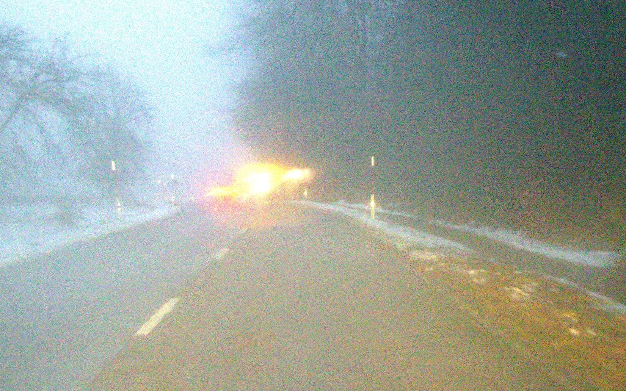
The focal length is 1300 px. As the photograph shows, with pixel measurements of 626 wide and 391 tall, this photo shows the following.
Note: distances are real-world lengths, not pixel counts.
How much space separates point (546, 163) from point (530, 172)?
906 millimetres

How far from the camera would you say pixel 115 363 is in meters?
10.7

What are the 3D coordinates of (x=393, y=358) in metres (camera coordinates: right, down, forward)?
(0.70, 1.43, 11.46)

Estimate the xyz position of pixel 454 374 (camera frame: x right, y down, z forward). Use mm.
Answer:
(1143, 1435, 10499)

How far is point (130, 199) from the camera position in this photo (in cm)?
4551

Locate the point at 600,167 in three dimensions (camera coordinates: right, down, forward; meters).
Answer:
(7.60, -0.73, 34.38)

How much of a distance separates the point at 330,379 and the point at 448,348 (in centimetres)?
204

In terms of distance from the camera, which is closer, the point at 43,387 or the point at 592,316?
the point at 43,387

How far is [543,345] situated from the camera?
12.4 metres

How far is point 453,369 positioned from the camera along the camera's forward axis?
10.7 metres

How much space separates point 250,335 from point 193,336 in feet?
2.07

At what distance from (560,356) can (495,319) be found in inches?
118

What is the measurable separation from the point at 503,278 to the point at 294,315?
5246mm

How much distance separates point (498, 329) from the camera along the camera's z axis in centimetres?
1356

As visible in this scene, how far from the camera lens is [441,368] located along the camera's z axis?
10.7m

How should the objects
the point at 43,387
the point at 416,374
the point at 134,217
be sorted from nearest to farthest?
the point at 43,387 < the point at 416,374 < the point at 134,217

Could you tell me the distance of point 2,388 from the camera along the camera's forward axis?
953 cm

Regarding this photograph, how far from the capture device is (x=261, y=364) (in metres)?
11.0

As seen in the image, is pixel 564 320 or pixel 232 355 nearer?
pixel 232 355

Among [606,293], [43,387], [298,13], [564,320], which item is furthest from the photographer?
[298,13]

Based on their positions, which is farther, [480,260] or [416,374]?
[480,260]

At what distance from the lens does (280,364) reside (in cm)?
1094

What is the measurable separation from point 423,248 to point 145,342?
1520cm
